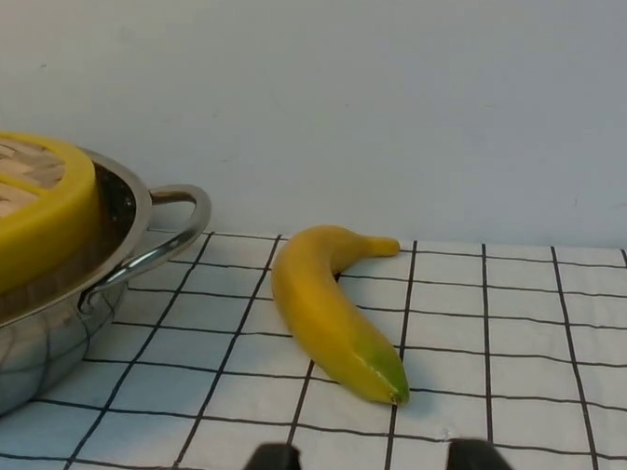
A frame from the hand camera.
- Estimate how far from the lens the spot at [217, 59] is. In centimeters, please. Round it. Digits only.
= 56
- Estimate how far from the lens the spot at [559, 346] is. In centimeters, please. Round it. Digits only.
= 47
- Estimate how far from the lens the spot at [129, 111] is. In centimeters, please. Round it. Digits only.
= 58
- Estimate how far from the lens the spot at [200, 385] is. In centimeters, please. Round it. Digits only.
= 44
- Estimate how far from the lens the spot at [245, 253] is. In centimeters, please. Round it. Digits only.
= 58
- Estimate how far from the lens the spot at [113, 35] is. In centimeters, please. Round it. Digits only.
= 56
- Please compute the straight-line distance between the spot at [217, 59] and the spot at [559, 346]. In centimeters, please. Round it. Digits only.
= 28
